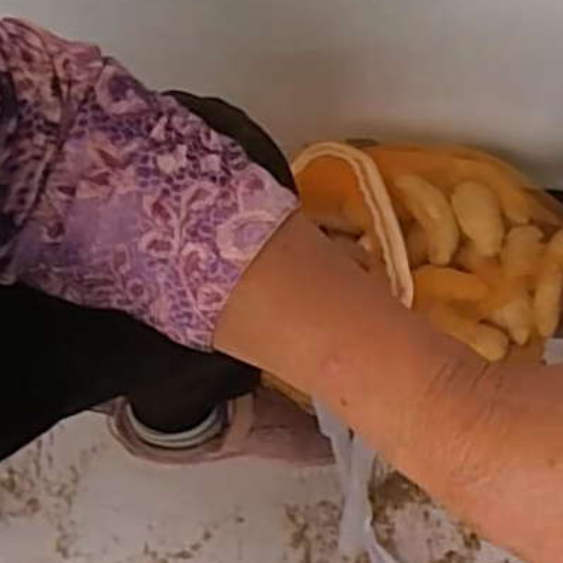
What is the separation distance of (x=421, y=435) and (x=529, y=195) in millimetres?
437

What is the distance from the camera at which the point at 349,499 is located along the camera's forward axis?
687mm

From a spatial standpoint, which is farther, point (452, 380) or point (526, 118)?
point (526, 118)

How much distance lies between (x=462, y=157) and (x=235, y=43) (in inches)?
8.53

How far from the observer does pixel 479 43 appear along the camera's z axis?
24.53 inches

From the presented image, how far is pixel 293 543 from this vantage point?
0.826 m

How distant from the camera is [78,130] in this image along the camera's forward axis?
13.65 inches

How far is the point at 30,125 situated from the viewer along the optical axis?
1.097ft

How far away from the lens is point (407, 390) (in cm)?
30.5

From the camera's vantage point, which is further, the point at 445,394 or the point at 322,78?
the point at 322,78

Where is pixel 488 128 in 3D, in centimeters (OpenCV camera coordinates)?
(18.7, -13.8, 73.3)

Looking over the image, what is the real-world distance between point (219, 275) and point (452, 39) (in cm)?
38.1

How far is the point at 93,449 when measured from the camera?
0.898 meters

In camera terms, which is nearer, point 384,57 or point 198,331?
point 198,331

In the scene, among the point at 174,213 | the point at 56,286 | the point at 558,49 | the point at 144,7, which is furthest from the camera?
the point at 144,7

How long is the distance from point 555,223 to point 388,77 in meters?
0.184

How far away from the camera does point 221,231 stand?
1.094 ft

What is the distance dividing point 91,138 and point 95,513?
23.89 inches

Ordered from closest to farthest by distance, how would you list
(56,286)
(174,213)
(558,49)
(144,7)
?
1. (174,213)
2. (56,286)
3. (558,49)
4. (144,7)

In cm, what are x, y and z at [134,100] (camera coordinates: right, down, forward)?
(-6.3, -7.8, 35.7)

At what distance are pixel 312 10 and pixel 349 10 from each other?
3.0 cm

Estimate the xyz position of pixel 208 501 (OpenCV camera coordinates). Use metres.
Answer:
(-0.069, 0.212, 0.854)

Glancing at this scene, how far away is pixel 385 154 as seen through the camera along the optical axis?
70.6 cm
